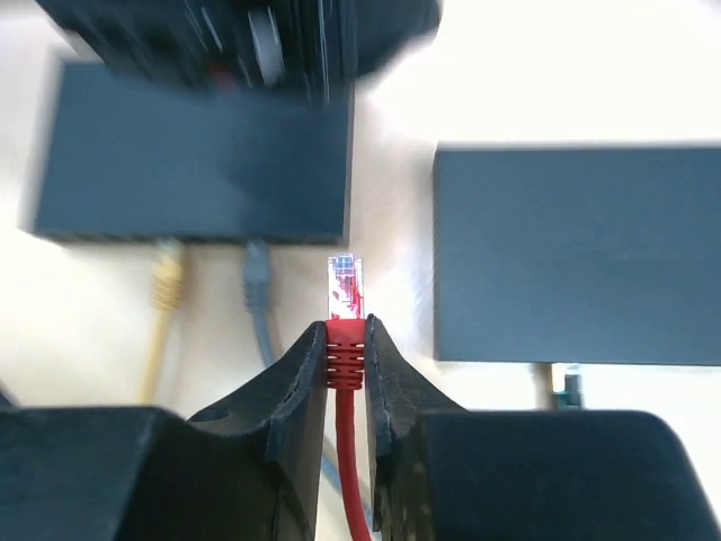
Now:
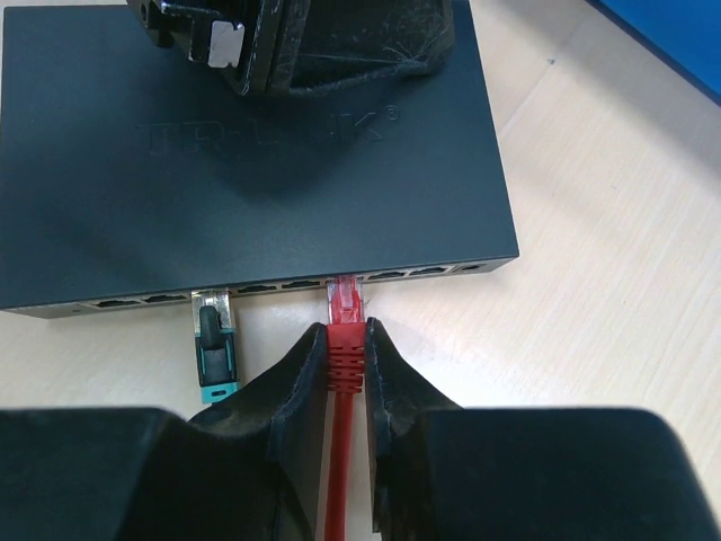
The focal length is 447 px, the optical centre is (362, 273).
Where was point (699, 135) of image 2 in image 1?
out of view
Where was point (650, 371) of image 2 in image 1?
out of view
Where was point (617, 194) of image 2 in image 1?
out of view
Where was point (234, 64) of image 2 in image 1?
moved
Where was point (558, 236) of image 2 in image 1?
out of view
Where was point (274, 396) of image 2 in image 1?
on the gripper
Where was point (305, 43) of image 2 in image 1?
moved
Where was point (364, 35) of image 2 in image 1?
moved
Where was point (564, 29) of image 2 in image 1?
out of view
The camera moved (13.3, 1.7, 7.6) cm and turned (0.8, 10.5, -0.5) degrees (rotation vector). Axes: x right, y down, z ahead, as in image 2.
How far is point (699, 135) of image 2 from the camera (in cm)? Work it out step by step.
Same point in image 1: out of view, so can't triangulate
Depth by eye: about 19.0 cm
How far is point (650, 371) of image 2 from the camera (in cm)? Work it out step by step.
Same point in image 1: out of view, so can't triangulate
Depth by eye: about 16.6 cm
